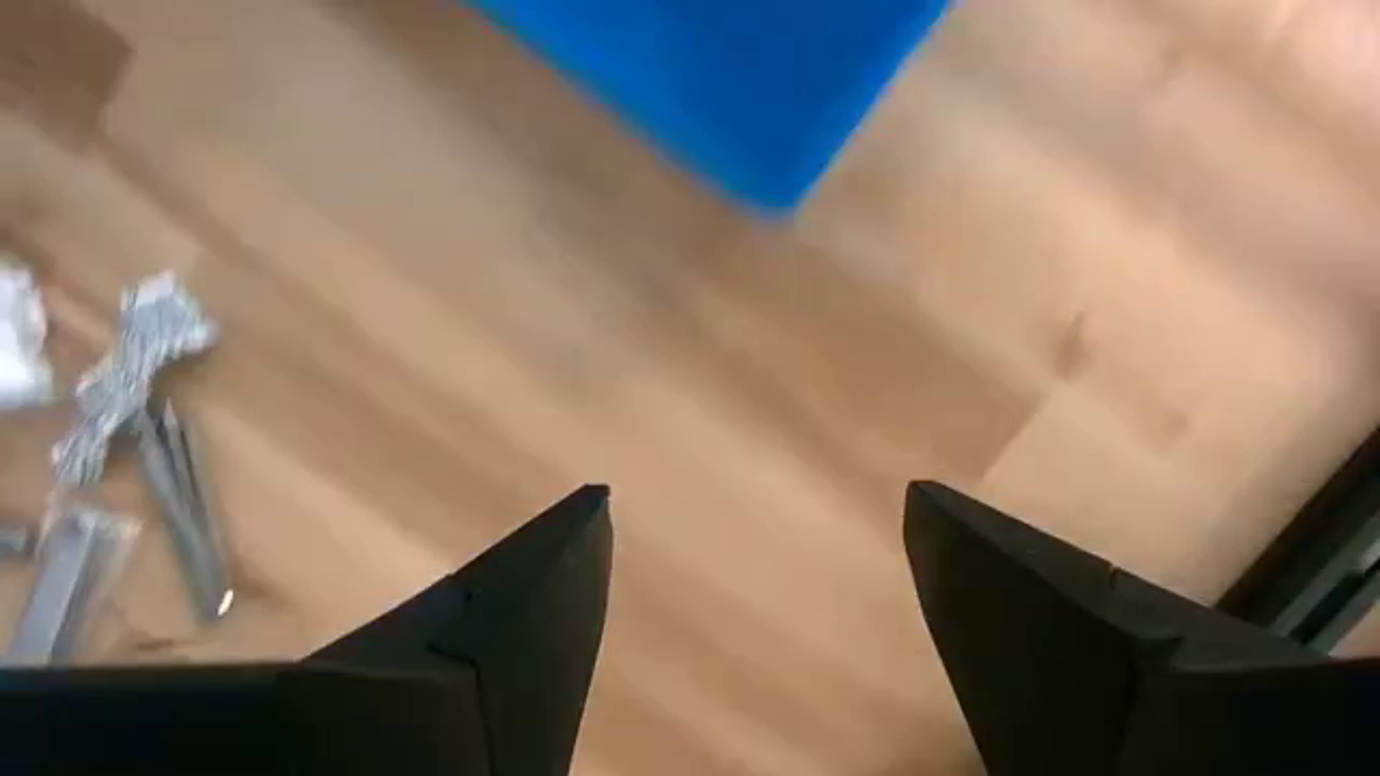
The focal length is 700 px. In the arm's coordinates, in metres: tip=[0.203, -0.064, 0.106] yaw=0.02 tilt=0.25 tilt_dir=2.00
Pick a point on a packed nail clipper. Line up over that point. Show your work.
Packed nail clipper: at (83, 539)
Going straight down, the gripper lands at: (771, 395)
Gap right in the image ~ -0.244 m
Gap up in the image ~ -0.053 m
Image right, in the arm's axes = (cos(yaw), sin(yaw)) = (cos(0.02), sin(0.02)) = (1.000, 0.020)
Image up, in the arm's axes = (-sin(yaw), cos(yaw)) = (-0.020, 1.000)
Move = gap right * image right + gap up * image up = -0.244 * (1.000, 0.020) + (-0.053) * (-0.020, 1.000) = (-0.243, -0.058) m
New position = tip + move = (0.203, -0.064) + (-0.243, -0.058) = (-0.040, -0.122) m
Length of the move = sqrt((-0.243)**2 + (-0.058)**2) = 0.250 m
Lined up before moving (within 0.02 m)? 0.250 >= 0.02, so no
